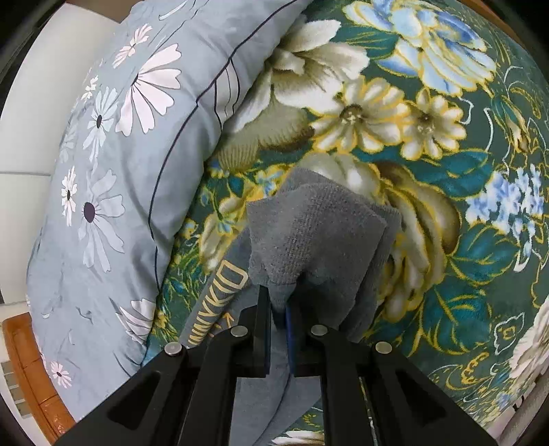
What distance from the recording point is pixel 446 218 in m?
0.118

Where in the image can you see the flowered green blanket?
[446,137]

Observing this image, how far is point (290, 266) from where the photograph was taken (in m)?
0.102

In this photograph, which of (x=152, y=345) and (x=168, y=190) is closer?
(x=168, y=190)

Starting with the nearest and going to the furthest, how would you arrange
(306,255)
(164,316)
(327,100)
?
(306,255)
(327,100)
(164,316)

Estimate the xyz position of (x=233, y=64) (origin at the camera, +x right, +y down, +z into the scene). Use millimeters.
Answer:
(-36, -147, 136)

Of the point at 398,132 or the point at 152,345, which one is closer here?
the point at 398,132

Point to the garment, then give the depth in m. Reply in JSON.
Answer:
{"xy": [316, 240], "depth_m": 0.103}

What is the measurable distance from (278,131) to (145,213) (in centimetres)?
14.4

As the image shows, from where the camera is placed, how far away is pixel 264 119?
0.551 ft

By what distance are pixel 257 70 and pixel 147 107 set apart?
0.111 meters

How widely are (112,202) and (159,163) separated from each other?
0.077 m

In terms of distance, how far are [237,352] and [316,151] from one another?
147mm

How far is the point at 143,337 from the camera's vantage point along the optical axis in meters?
0.239

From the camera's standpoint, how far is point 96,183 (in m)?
0.181

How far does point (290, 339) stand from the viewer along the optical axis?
7.7cm

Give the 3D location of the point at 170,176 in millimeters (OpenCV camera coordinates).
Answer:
(-92, -51, 166)

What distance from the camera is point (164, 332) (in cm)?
23.2

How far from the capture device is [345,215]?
105 mm
